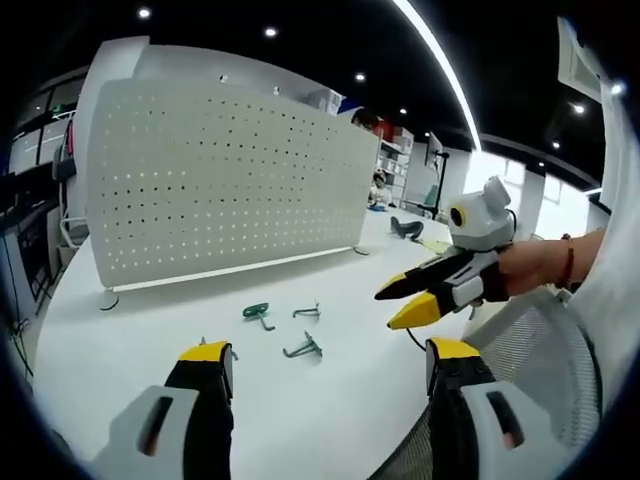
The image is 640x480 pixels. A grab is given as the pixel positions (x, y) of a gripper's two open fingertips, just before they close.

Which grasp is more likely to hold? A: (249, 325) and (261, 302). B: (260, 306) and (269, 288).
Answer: A

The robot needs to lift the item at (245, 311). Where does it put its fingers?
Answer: [[230, 316], [281, 313]]

